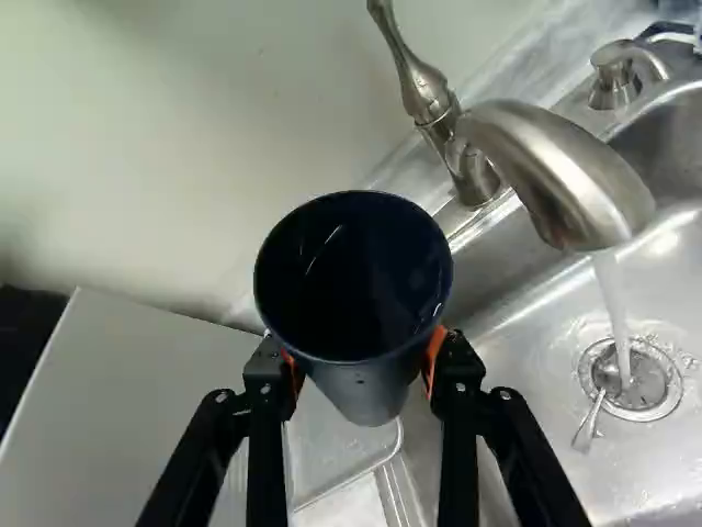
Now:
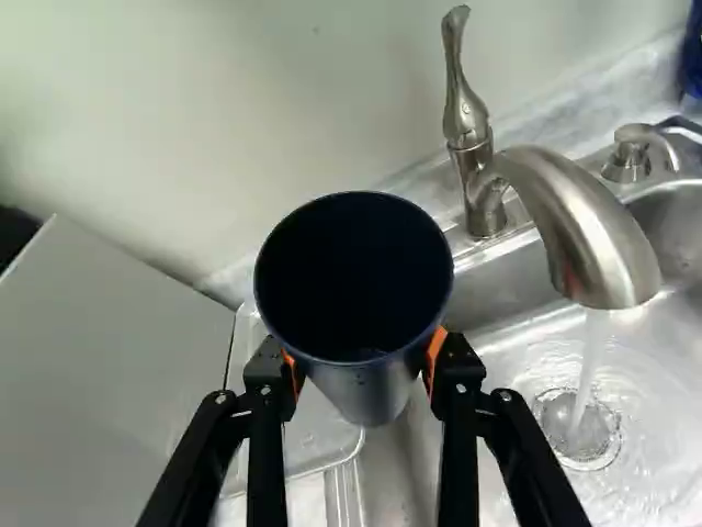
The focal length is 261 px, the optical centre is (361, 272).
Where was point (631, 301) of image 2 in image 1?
[626, 235]
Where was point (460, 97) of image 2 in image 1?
[411, 71]
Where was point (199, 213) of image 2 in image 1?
[204, 253]
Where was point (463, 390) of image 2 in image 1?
on the gripper
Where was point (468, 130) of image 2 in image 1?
[430, 101]
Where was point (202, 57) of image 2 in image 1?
[163, 110]
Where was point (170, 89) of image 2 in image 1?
[145, 147]
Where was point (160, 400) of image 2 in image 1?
hidden
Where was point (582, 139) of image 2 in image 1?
[561, 76]
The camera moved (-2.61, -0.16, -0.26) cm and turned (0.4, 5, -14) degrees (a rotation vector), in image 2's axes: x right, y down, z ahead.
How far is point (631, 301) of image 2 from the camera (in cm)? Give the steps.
In image 1: (626, 235)
Lens distortion: small
With the camera's turn undone = (626, 235) rotated by (-0.4, -5, 14) degrees = (584, 297)
Shift in x = 584 − 631 = -47 px
Pixels from centre = 584 − 361 = 223 px
Depth = (focal length × move right − pixels from centre × move ahead) ÷ shift = (261 × (-2.61) − 223 × (-0.26)) ÷ (-47) = (-681.21 − (-57.98)) ÷ (-47) = -623.23 ÷ (-47) = 13.3 cm
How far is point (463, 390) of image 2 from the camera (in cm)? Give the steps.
In image 1: it moves with the camera, so can't triangulate
Estimated depth ≈ 11.8 cm
